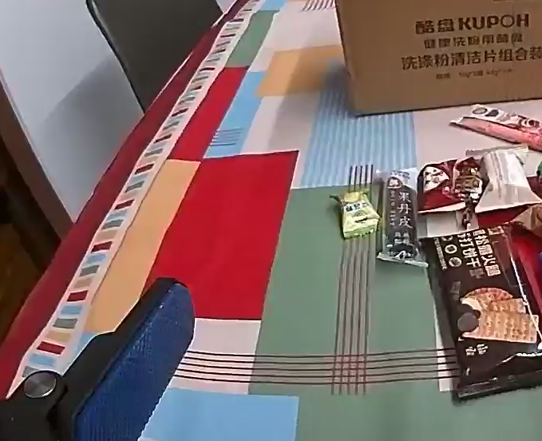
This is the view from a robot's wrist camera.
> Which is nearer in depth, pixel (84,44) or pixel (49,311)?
pixel (49,311)
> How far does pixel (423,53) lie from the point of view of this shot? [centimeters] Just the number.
40.3
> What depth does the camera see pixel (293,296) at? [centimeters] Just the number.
32.7
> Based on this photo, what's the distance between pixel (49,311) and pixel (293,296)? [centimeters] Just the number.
20.3
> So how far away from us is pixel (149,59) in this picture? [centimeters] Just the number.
96.6
